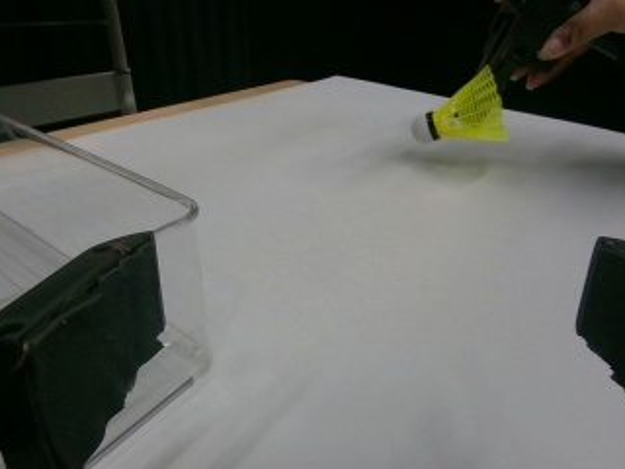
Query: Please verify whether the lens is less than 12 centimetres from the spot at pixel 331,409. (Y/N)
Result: N
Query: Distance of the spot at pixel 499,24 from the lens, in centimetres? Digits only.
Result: 36.7
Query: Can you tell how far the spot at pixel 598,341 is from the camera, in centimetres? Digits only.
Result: 8.2
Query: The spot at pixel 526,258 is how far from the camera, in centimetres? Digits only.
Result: 27.5
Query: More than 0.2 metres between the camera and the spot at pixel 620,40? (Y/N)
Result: Y
